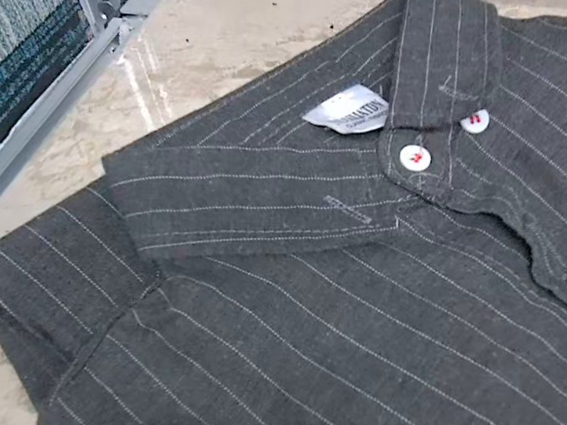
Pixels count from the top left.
the dark pinstriped long sleeve shirt located at x=466, y=371 distance to camera (inches): 6
the spot at pixel x=534, y=265 distance from viewpoint (inches): 7
Euclidean the spot at pixel x=109, y=210–the dark pinstriped long sleeve shirt located at x=466, y=371 (inches): 6
range to the spot at pixel x=80, y=368 (inches): 8
greater camera distance (the spot at pixel x=316, y=110, the spot at pixel x=356, y=225): spot at pixel x=316, y=110
